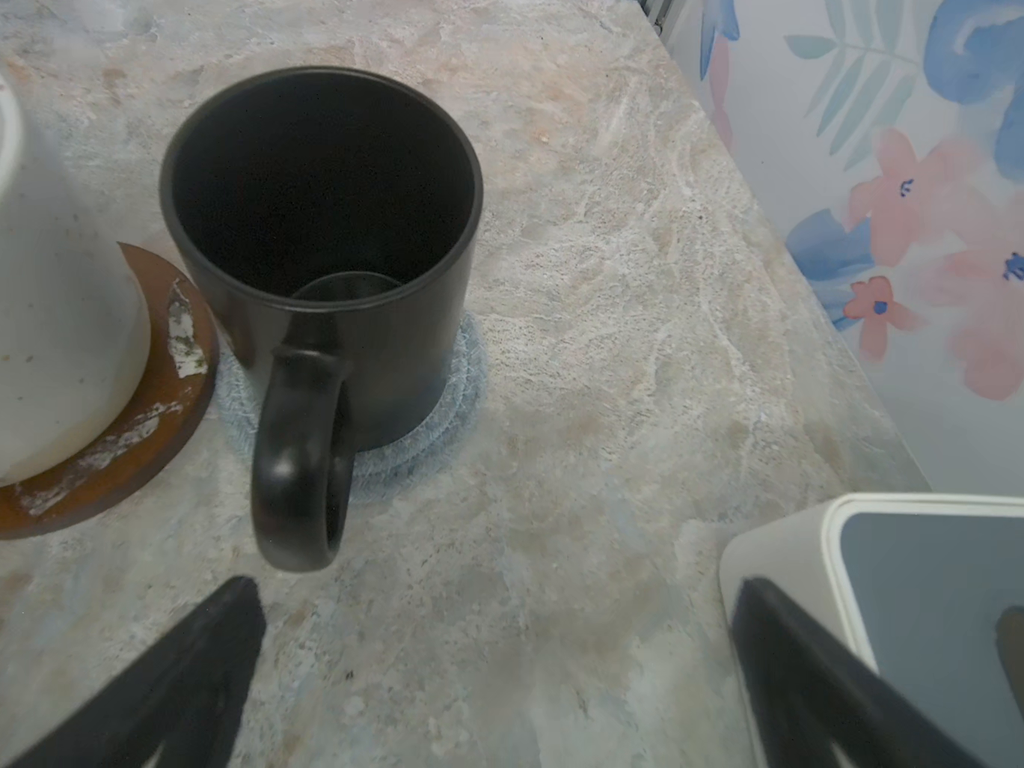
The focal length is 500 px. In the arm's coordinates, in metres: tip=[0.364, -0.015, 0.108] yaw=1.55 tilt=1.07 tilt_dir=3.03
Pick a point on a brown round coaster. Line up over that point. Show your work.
Brown round coaster: at (95, 479)
Spot straight below the gripper: (444, 642)
Offset right in the picture ~ -0.119 m
Offset up in the picture ~ 0.044 m
Picture right, in the arm's axes = (cos(yaw), sin(yaw)) = (cos(1.55), sin(1.55)) = (0.021, 1.000)
Picture up, in the arm's axes = (-sin(yaw), cos(yaw)) = (-1.000, 0.021)
Move = offset right * picture right + offset up * picture up = -0.119 * (0.021, 1.000) + 0.044 * (-1.000, 0.021) = (-0.046, -0.118) m
Goal = tip + move = (0.364, -0.015) + (-0.046, -0.118) = (0.318, -0.133) m
Distance to move = sqrt((-0.046)**2 + (-0.118)**2) = 0.127 m
Lined up already (within 0.02 m)? 0.127 >= 0.02, so no
